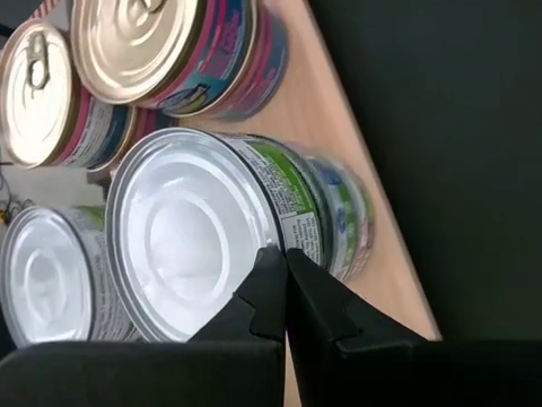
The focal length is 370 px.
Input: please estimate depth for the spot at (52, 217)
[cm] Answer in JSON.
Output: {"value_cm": 17.0}
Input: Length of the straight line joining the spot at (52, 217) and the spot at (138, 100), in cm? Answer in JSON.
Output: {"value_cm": 7.2}
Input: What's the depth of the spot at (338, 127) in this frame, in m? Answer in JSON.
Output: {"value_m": 0.199}
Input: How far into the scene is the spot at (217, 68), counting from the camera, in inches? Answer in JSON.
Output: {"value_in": 6.5}
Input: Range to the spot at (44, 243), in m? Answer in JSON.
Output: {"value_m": 0.172}
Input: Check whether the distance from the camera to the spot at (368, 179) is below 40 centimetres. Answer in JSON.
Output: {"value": true}
